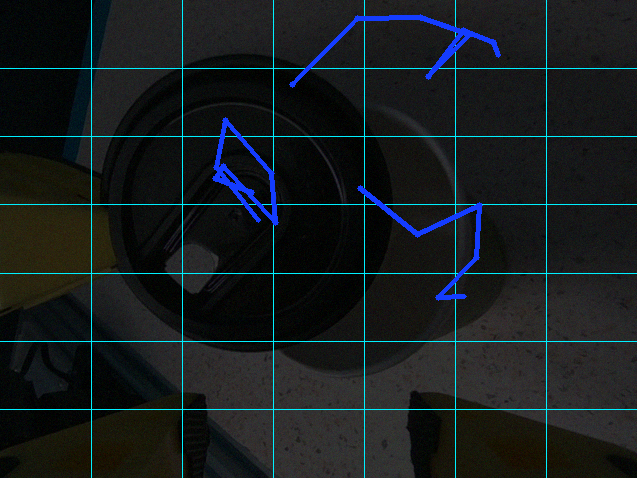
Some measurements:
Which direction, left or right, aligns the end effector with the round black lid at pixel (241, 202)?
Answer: Relative to my fingers, the round black lid at pixel (241, 202) is on my left.
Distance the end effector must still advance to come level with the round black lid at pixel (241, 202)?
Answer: Depth-wise, along the approach, the round black lid at pixel (241, 202) lies in front of the fingers by 1.6 inches.
